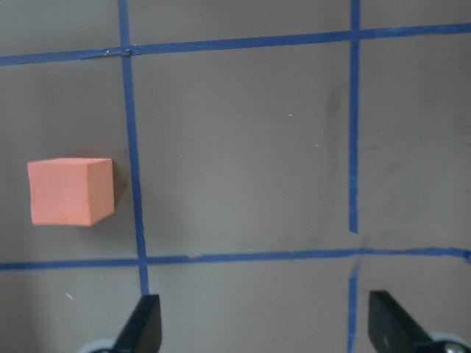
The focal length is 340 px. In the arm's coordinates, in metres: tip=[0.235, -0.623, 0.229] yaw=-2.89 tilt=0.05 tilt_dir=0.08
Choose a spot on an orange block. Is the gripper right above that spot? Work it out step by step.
Orange block: at (72, 194)
Spot straight below the gripper: (257, 211)
Error right in the picture: about -0.178 m
Error up in the picture: about 0.030 m
Picture right, in the arm's axes = (cos(yaw), sin(yaw)) = (cos(-2.89), sin(-2.89)) = (-0.969, -0.249)
Picture up, in the arm's axes = (-sin(yaw), cos(yaw)) = (0.249, -0.969)
Move = error right * picture right + error up * picture up = -0.178 * (-0.969, -0.249) + 0.030 * (0.249, -0.969) = (0.180, 0.015) m
New position = tip + move = (0.235, -0.623) + (0.180, 0.015) = (0.415, -0.608) m
Length of the move = sqrt(0.180^2 + 0.015^2) = 0.181 m
Lined up (within 0.02 m)? 0.181 >= 0.02, so no
